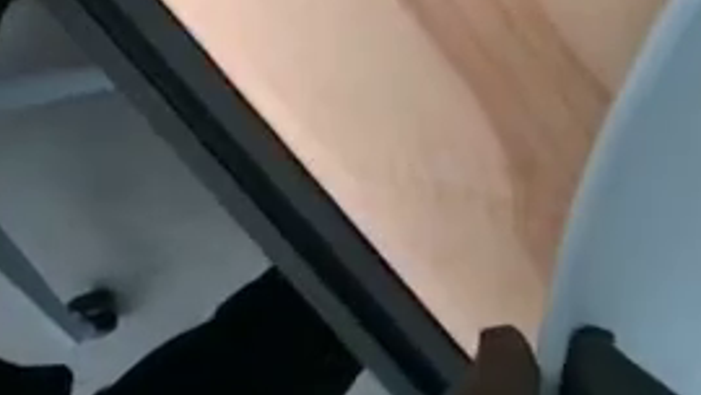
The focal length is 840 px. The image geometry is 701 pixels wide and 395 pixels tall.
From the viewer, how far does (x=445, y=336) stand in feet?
0.590

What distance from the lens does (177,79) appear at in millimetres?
177

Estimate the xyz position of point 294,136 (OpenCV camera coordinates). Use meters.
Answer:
(-0.011, -0.012, 0.175)

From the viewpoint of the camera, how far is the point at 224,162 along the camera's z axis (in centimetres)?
17.9

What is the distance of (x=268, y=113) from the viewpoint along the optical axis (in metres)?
0.175

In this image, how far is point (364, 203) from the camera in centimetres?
17.5

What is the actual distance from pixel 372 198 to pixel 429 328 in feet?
0.102

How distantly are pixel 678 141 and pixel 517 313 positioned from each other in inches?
2.67

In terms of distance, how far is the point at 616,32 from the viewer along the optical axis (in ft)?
0.478

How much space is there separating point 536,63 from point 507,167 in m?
0.021

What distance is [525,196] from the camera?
163 mm

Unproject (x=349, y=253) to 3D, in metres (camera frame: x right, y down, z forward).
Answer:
(0.000, 0.012, 0.180)

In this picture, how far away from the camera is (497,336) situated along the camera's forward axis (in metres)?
0.100

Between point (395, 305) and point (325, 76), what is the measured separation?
0.051 metres

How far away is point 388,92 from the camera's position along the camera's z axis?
0.540ft

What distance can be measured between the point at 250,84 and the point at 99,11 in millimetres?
34

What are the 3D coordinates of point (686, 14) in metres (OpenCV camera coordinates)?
(0.044, -0.024, 0.105)

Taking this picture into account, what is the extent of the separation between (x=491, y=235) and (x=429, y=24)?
44 mm
